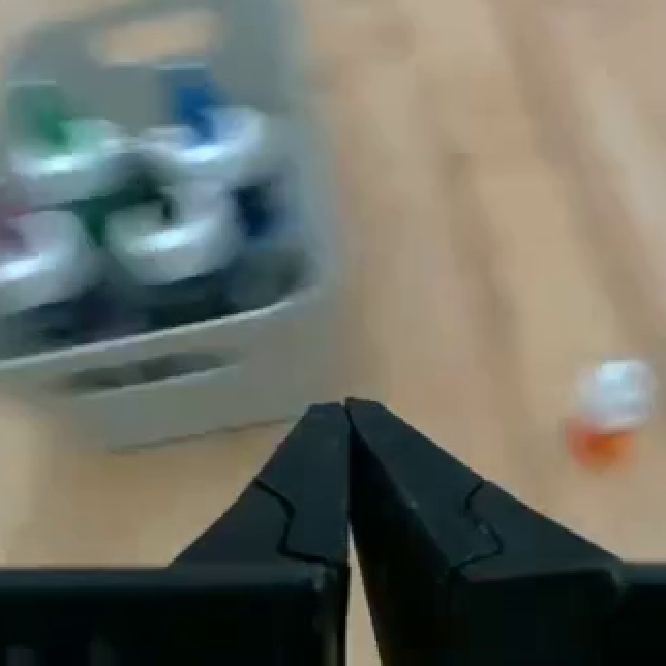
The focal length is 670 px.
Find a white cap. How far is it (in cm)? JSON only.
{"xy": [617, 387], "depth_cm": 19.1}
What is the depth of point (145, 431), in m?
0.25
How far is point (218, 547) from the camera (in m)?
0.06
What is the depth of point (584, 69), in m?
0.33
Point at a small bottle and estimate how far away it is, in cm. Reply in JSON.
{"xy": [172, 238], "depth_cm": 19.0}
